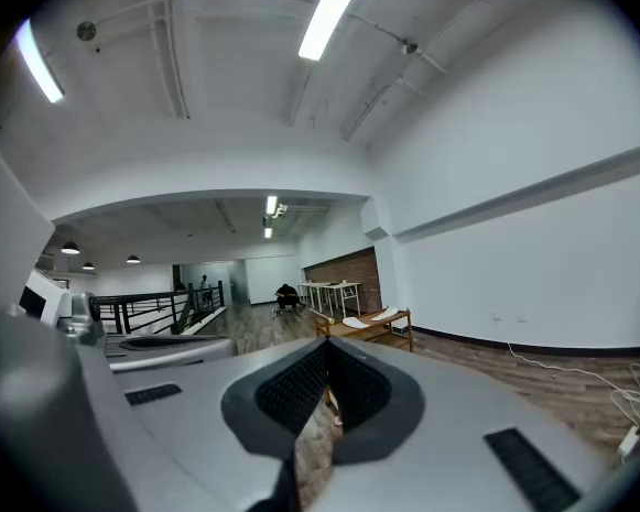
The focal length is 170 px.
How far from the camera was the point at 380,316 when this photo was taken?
1.18 meters

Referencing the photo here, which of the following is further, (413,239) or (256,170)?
(413,239)

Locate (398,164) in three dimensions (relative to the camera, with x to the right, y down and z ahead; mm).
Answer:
(1084, -1289, 2026)

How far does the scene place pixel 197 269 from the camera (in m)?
5.90

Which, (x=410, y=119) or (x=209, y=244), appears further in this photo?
(x=209, y=244)

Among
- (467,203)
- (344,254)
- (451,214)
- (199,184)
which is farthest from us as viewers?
(344,254)

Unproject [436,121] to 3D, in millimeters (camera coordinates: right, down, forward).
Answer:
(1309, -1546, 1343)

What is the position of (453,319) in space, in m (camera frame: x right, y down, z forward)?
(1.589, 0.768, 1.584)

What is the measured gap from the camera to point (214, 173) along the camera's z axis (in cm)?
172.4

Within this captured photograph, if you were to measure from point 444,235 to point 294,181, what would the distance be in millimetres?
1979

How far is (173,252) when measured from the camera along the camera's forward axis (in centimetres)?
530.8

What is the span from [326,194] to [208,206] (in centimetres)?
389.4

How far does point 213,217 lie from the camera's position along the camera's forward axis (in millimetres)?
5024

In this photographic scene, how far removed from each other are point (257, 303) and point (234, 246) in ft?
8.03

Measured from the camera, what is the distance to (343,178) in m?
2.31

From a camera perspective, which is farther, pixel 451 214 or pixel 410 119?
pixel 410 119

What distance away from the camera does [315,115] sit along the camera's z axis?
208.2 centimetres

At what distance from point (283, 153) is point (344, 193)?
100.7 centimetres

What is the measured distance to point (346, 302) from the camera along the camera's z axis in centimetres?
417.2

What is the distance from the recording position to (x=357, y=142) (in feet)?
8.11

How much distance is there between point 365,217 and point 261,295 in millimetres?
5421

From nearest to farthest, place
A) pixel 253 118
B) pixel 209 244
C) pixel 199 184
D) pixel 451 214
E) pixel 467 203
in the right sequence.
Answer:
pixel 467 203 < pixel 451 214 < pixel 199 184 < pixel 253 118 < pixel 209 244

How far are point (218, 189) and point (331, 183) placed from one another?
1453 millimetres
